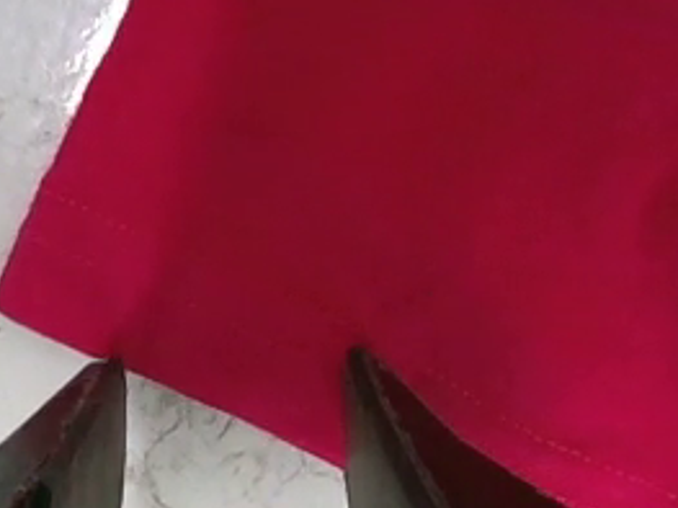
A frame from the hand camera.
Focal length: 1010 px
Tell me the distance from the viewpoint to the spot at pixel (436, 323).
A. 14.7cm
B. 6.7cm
A
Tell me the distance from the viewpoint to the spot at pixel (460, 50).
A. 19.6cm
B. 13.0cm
B
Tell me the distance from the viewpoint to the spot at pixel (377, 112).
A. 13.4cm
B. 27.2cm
A
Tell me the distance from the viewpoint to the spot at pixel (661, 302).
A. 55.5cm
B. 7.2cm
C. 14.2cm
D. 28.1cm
C
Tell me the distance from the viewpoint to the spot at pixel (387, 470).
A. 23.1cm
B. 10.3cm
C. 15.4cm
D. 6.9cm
B
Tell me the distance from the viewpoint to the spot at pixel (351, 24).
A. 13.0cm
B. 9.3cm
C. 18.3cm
A
